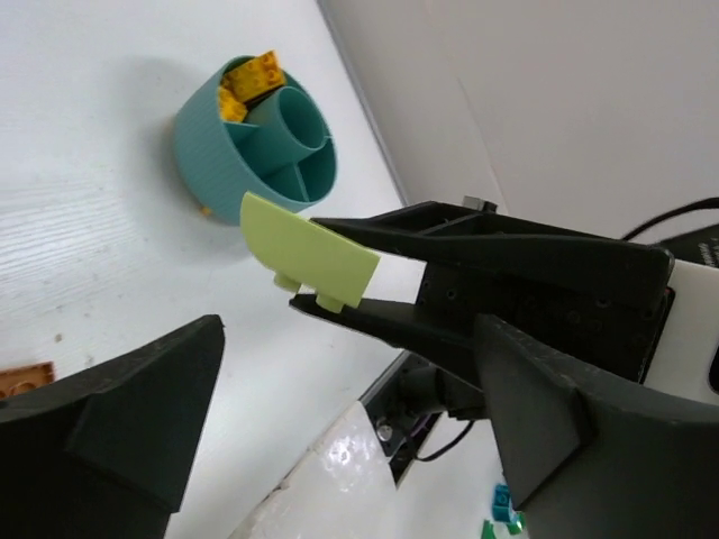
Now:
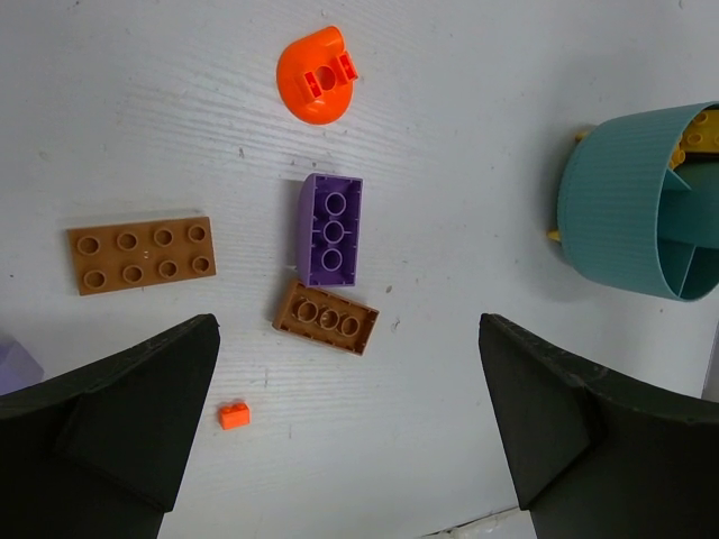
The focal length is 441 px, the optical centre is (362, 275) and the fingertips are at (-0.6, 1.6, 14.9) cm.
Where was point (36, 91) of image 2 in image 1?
out of view
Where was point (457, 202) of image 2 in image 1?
[83, 231]
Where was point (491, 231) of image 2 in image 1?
[138, 238]
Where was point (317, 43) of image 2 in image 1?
out of view
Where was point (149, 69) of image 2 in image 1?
out of view
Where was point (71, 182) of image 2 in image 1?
out of view
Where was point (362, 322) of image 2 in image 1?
[42, 379]
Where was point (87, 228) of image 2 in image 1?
out of view
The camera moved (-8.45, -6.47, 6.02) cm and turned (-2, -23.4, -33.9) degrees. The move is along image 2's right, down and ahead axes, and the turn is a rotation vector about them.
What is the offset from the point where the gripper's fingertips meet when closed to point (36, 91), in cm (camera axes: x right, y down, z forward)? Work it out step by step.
Same point in image 1: out of view, so can't triangulate
Depth by eye ≈ 19.0 cm
Right of the camera ≈ -14.3 cm
Down from the camera ≈ -8.1 cm
Offset = (right, down, depth) − fingertips = (-14.3, -8.1, 19.0) − (-0.6, 1.6, 14.9) = (-13.7, -9.7, 4.1) cm
Between the fingers? no
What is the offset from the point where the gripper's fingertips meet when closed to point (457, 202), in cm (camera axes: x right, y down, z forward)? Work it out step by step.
Same point in image 1: (83, 231)
Lens distortion: small
Corrected for the turn = (83, 231) rotated by (2, 23.4, 33.9) degrees = (347, 140)
Parallax in x = 347 − 457 = -110 px
Pixels from centre = 347 − 362 = -15 px
Depth = (focal length × move right − pixels from centre × move ahead) / parallax = (441 × (-8.45) − (-15) × 6.02) / (-110) = (-3726.45 − (-90.3)) / (-110) = -3636.15 / (-110) = 33.1 cm
Right of the camera = (x − centre x) × depth / focal length = (457 − 362) × 33.1 / 441 = 7.1 cm
Down from the camera = (y − centre y) × depth / focal length = (202 − 275) × 33.1 / 441 = -5.5 cm
Offset = (right, down, depth) − fingertips = (7.1, -5.5, 33.1) − (-0.6, 1.6, 14.9) = (7.7, -7.1, 18.2) cm
Between the fingers? no
